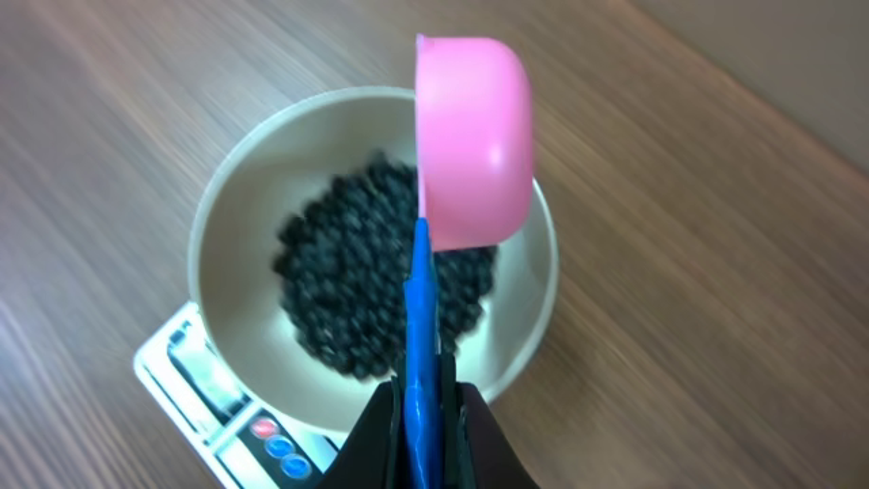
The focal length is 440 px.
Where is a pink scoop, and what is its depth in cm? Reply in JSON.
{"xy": [475, 147], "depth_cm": 12.9}
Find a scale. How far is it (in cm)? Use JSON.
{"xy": [258, 453], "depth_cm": 25.4}
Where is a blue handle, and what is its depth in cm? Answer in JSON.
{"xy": [424, 429], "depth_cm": 7.5}
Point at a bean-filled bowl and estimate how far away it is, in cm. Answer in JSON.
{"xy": [303, 232], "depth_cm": 26.0}
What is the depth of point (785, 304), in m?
0.306
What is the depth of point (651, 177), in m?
0.332
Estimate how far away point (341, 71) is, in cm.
34.9
